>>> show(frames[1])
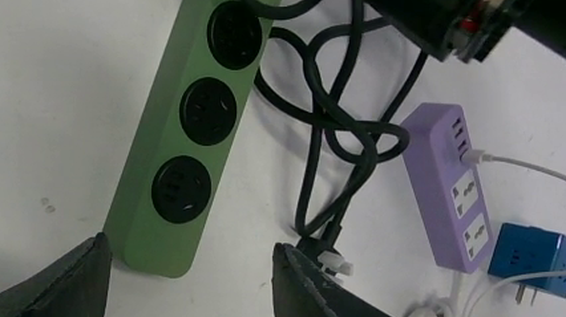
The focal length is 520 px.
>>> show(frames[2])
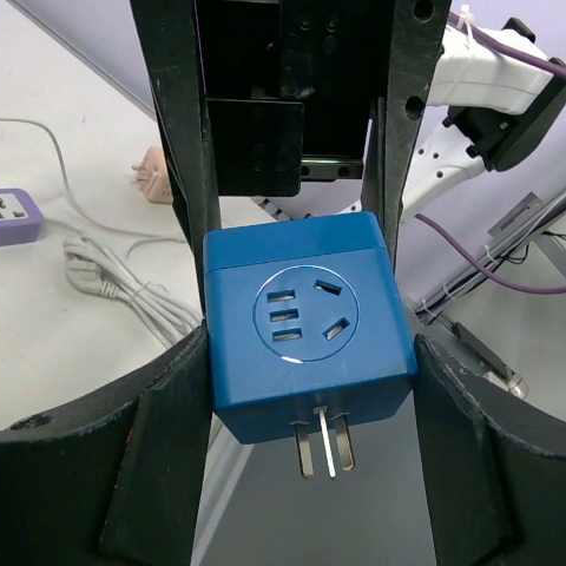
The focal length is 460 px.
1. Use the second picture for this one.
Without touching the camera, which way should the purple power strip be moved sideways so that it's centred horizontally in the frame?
right
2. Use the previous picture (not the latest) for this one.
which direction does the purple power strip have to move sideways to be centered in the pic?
left
